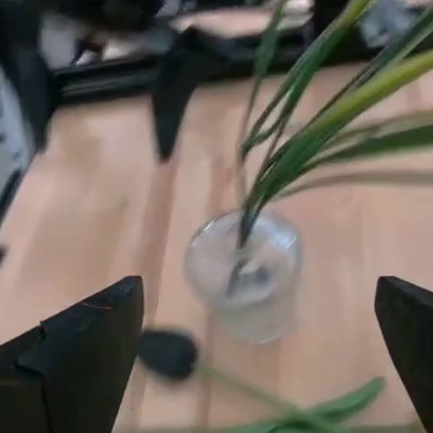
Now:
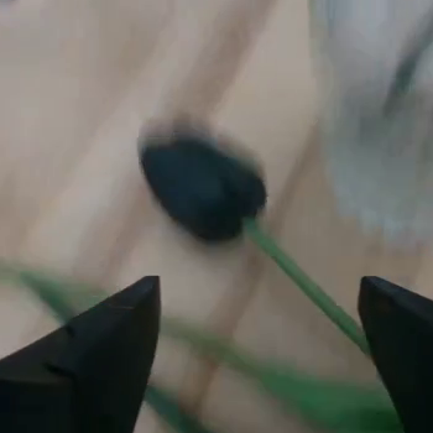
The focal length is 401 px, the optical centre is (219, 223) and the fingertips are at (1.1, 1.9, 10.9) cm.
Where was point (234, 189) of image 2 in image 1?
[184, 351]
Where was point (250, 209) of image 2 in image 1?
[194, 357]
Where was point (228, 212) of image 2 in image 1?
[183, 362]
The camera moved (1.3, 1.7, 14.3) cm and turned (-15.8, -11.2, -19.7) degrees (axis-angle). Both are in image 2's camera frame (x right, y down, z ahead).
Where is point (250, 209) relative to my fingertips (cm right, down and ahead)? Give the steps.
Match in image 1: (194, 357)
Lens distortion: small
Corrected for the turn = (194, 357) rotated by (15.8, 11.2, 19.7) degrees = (248, 241)
Disparity in y = 241 - 209 = 32 px
Pixels from centre = 241 - 223 = 18 px
Depth = (focal length * move down - pixels from centre * move ahead) / disparity = (401 * 1.7 - 18 * 14.3) / 32 = (681.7 - 257.4) / 32 = 424.3 / 32 = 13.3 cm
Right of the camera = (x - centre x) * depth / focal length = (250 - 219) * 13.3 / 401 = 1.0 cm
Down from the camera = (y - centre y) * depth / focal length = (209 - 223) * 13.3 / 401 = -0.5 cm
From the fingertips = (right, down, depth) - fingertips = (1.0, -0.5, 13.3) - (1.1, 1.9, 10.9) = (-0.1, -2.4, 2.4) cm
Is that point where the fingertips would close? no
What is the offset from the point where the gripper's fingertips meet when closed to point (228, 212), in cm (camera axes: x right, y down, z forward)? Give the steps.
Match in image 1: (183, 362)
Lens distortion: small
Corrected for the turn = (183, 362) rotated by (15.8, 11.2, 19.7) degrees = (236, 242)
Disparity in y = 242 - 212 = 30 px
Pixels from centre = 242 - 223 = 19 px
Depth = (focal length * move down - pixels from centre * move ahead) / disparity = (401 * 1.7 - 19 * 14.3) / 30 = (681.7 - 271.7) / 30 = 410 / 30 = 13.7 cm
Right of the camera = (x - centre x) * depth / focal length = (228 - 219) * 13.7 / 401 = 0.3 cm
Down from the camera = (y - centre y) * depth / focal length = (212 - 223) * 13.7 / 401 = -0.4 cm
From the fingertips = (right, down, depth) - fingertips = (0.3, -0.4, 13.7) - (1.1, 1.9, 10.9) = (-0.8, -2.3, 2.8) cm
Is that point where the fingertips would close? no
